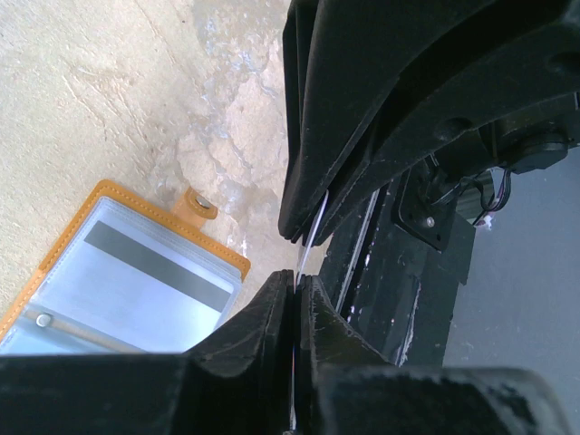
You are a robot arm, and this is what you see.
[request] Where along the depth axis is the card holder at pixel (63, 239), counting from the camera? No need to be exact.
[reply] 21 cm
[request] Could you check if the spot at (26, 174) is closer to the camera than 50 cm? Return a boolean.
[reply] true
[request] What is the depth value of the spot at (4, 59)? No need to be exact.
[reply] 22 cm
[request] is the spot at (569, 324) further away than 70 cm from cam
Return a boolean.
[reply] false
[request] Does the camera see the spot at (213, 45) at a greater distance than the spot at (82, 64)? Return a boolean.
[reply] true
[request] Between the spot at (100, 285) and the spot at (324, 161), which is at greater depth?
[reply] the spot at (100, 285)
